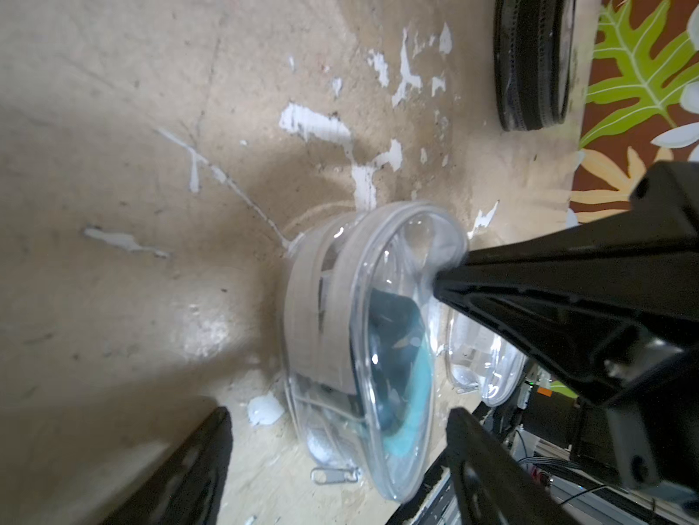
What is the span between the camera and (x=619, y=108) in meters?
0.560

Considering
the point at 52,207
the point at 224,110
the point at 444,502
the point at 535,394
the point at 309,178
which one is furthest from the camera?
the point at 535,394

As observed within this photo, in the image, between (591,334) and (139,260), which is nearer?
(139,260)

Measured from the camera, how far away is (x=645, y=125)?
540 mm

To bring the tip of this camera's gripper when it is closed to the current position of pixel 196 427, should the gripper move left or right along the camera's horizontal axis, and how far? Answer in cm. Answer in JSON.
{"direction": "left", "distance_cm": 4.4}

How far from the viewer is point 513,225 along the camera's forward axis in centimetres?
31.3

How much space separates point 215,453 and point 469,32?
234 millimetres

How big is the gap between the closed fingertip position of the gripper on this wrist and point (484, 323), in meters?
0.078

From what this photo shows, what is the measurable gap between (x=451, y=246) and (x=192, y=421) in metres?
0.110

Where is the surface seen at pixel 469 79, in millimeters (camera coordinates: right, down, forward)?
(76, -109, 189)

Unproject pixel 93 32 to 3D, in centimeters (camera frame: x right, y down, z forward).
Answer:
(-5.4, -4.5, 5.9)

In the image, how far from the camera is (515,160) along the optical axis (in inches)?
11.24

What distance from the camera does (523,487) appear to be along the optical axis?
2.61 inches

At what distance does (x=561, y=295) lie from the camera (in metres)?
0.107

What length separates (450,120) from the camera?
17.8 cm

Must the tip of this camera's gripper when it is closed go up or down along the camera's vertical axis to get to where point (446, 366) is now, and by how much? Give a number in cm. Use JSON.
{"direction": "down", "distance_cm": 2.6}

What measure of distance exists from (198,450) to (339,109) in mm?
113

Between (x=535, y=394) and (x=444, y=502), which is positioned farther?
(x=535, y=394)

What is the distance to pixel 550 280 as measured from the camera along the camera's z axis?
0.105m

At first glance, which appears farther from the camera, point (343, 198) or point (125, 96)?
point (343, 198)

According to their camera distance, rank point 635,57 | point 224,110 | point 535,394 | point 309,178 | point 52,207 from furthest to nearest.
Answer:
point 635,57 → point 535,394 → point 309,178 → point 224,110 → point 52,207

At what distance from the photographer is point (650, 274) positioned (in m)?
0.092

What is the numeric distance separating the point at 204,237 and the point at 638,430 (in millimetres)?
157

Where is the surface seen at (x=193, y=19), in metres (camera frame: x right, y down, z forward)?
(-0.040, -0.058, 0.072)

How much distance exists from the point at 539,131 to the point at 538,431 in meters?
0.366

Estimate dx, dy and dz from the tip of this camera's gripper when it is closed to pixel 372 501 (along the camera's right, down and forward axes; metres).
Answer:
(0.017, 0.085, 0.084)

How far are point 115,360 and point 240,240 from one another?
0.139 ft
